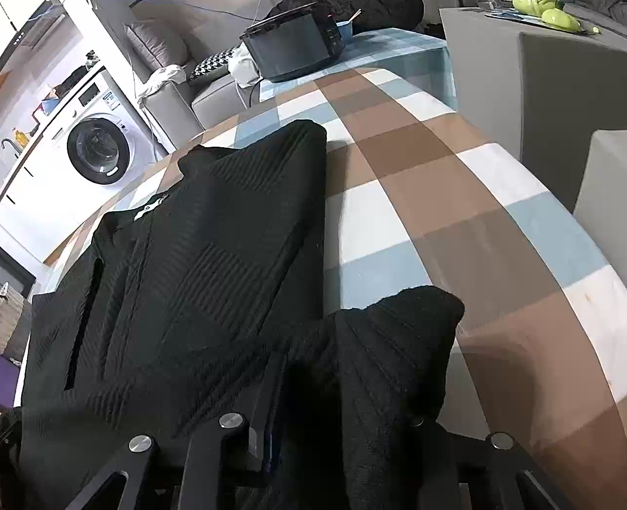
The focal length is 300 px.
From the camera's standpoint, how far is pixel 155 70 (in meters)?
1.457

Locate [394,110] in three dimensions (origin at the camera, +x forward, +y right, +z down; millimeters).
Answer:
(277, 82, -151)

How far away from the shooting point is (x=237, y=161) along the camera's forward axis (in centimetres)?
26.2

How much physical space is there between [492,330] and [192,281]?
0.623 ft

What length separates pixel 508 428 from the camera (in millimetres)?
89

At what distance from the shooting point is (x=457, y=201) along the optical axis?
17.3cm

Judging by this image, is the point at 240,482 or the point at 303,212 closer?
the point at 240,482

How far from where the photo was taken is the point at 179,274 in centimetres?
21.4

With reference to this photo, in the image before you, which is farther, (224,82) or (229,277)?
(224,82)

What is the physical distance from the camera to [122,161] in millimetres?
1617

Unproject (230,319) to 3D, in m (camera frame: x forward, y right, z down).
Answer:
(0.170, -0.049, 0.037)

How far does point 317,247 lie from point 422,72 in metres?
0.810

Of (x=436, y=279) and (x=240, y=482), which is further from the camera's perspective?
(x=436, y=279)

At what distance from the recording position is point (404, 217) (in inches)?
7.05

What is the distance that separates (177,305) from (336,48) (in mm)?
924

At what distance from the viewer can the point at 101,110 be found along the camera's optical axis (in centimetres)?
138.3

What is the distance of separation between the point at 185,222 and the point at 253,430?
21.6 centimetres
